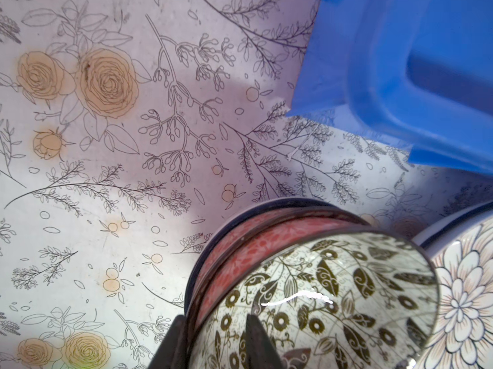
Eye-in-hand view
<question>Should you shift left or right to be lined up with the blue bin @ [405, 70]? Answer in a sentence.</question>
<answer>The lateral correction needed for the blue bin @ [405, 70] is to the right.</answer>
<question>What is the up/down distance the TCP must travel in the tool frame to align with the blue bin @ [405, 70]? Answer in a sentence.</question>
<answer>Relative to where the jaws point in the wrist view, the blue bin @ [405, 70] is 3.6 inches up.</answer>
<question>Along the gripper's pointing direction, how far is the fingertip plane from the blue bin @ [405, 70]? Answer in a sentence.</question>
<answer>Ignoring sideways offset, the blue bin @ [405, 70] is ahead of the fingertips along the gripper's pointing direction by 0.5 inches.</answer>
